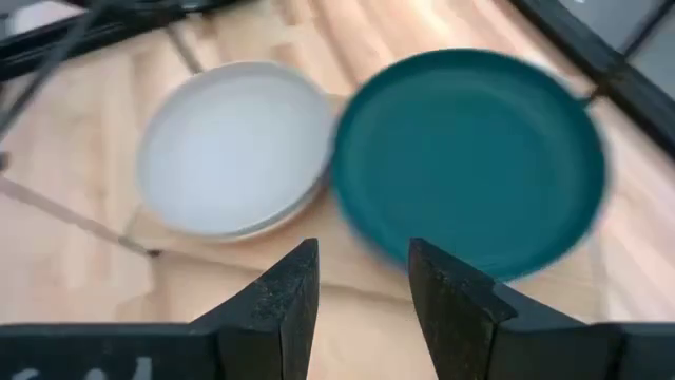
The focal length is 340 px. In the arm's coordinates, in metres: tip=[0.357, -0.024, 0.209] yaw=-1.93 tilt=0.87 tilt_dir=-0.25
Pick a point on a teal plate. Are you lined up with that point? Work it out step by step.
Teal plate: at (470, 158)
Going straight down, the gripper lands at: (379, 331)
Offset right in the picture ≈ 0.082 m
Offset up in the picture ≈ 0.120 m
Picture right, in the arm's axes = (cos(yaw), sin(yaw)) = (cos(-1.93), sin(-1.93)) = (-0.352, -0.936)
Picture up, in the arm's axes = (-sin(yaw), cos(yaw)) = (0.936, -0.352)
Move = offset right × picture right + offset up × picture up = 0.082 × (-0.352, -0.936) + 0.120 × (0.936, -0.352) = (0.083, -0.119) m
Goal = tip + move = (0.357, -0.024) + (0.083, -0.119) = (0.440, -0.143) m
Distance to move = √(0.083² + (-0.119)²) = 0.145 m
Lined up (within 0.02 m)? 0.145 ≥ 0.02, so no
